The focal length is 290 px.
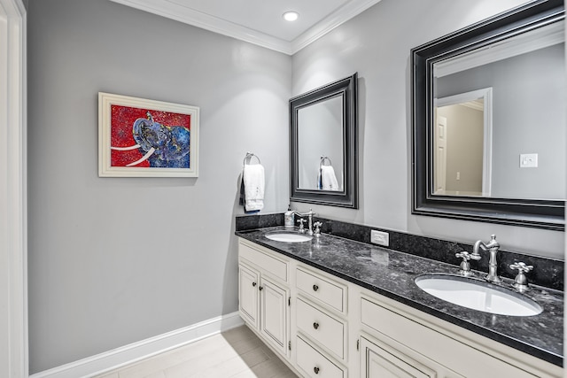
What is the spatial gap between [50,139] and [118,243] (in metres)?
0.77

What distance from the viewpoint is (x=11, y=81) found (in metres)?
1.51

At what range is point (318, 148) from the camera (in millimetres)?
2484

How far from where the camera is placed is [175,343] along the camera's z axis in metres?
2.25

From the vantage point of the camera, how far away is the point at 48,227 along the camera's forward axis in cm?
180

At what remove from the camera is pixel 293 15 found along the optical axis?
2271 mm

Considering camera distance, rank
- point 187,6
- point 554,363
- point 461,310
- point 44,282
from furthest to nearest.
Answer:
point 187,6
point 44,282
point 461,310
point 554,363

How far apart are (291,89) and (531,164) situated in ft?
6.70

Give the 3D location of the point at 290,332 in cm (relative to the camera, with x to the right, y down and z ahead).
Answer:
(4, 90, 184)

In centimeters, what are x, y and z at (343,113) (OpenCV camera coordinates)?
(45, -57, 222)

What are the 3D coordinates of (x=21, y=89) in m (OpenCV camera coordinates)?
(-1.39, -0.53, 1.56)

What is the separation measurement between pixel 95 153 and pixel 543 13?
8.21 ft

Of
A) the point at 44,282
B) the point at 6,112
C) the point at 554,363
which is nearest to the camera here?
the point at 554,363

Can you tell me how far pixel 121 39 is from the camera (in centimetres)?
201

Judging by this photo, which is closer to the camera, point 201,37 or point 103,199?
point 103,199

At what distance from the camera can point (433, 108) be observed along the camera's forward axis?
5.44ft

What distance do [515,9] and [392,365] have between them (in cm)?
166

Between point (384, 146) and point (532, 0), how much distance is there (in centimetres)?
96

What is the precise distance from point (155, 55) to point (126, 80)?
29 centimetres

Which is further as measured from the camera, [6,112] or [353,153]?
[353,153]

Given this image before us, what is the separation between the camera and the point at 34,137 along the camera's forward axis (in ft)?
5.71

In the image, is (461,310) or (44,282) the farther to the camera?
(44,282)

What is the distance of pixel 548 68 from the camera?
4.10 ft
